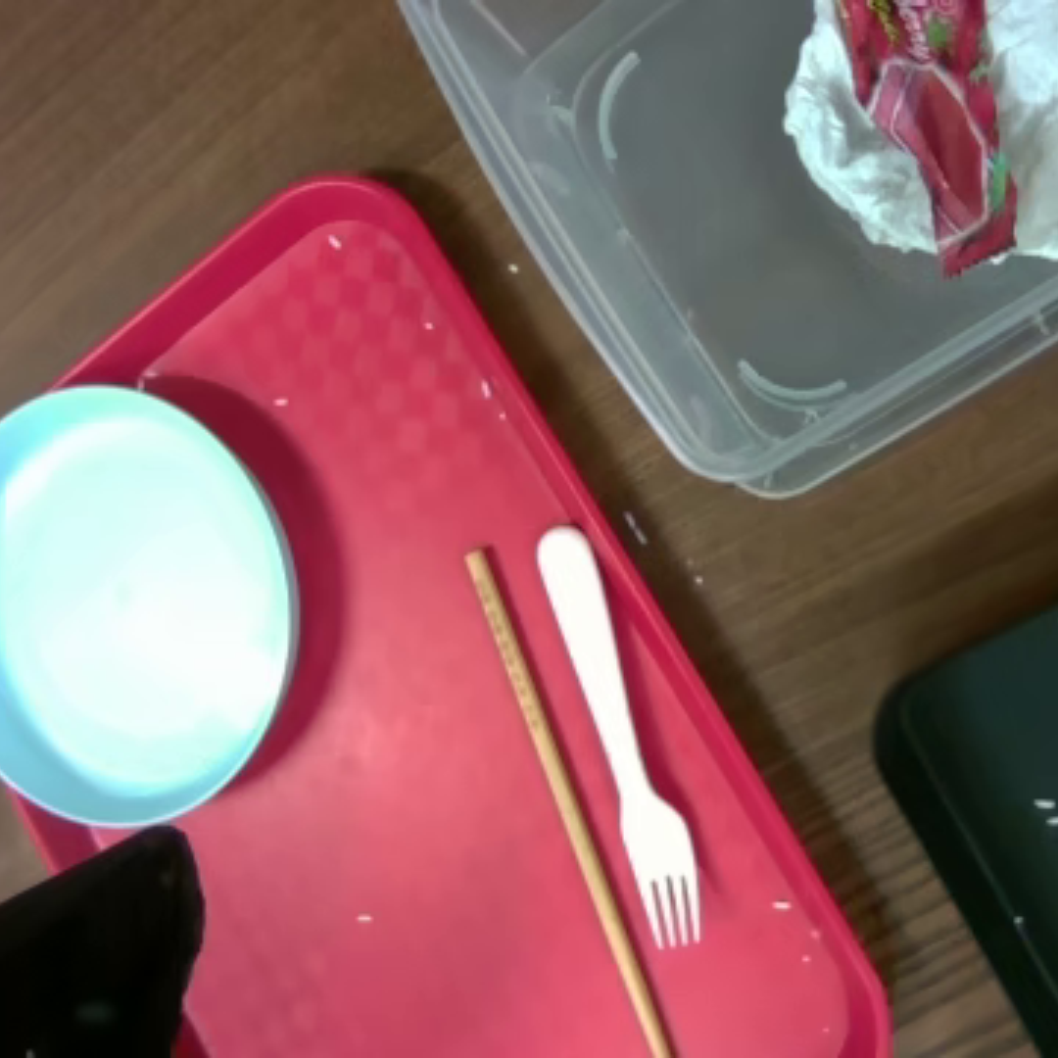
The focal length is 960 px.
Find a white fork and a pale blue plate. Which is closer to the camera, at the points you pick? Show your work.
White fork: pixel (659, 853), depth: about 35.7 cm
Pale blue plate: pixel (113, 612), depth: about 41.6 cm
Comparison: 35.7 < 41.6
Closer to the camera: white fork
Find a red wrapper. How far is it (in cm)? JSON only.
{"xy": [936, 133], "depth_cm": 29.2}
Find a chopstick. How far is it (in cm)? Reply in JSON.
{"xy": [477, 556], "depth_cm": 37.2}
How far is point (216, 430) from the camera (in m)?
0.40
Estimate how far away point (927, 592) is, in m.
0.34
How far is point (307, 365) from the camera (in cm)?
39.2
